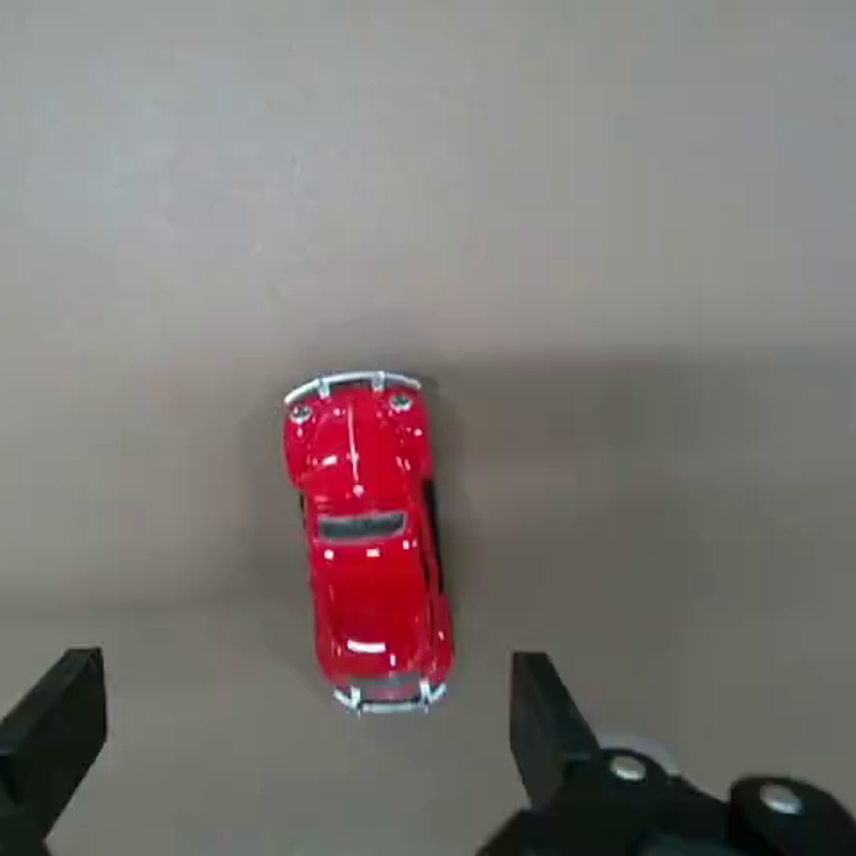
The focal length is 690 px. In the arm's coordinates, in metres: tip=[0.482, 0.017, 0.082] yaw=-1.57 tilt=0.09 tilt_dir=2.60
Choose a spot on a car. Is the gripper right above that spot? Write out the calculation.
Car: pixel (366, 539)
Going straight down, the gripper lands at: (331, 576)
Offset right in the picture ≈ 0.010 m
Offset up in the picture ≈ 0.012 m
Picture right, in the arm's axes = (cos(yaw), sin(yaw)) = (cos(-1.57), sin(-1.57)) = (0.001, -1.000)
Picture up, in the arm's axes = (-sin(yaw), cos(yaw)) = (1.000, 0.001)
Move = offset right × picture right + offset up × picture up = 0.010 × (0.001, -1.000) + 0.012 × (1.000, 0.001) = (0.012, -0.010) m
New position = tip + move = (0.482, 0.017) + (0.012, -0.010) = (0.494, 0.007) m
Length of the move = √(0.012² + (-0.010)²) = 0.016 m
Lined up (within 0.02 m)? 0.016 < 0.02, so yes
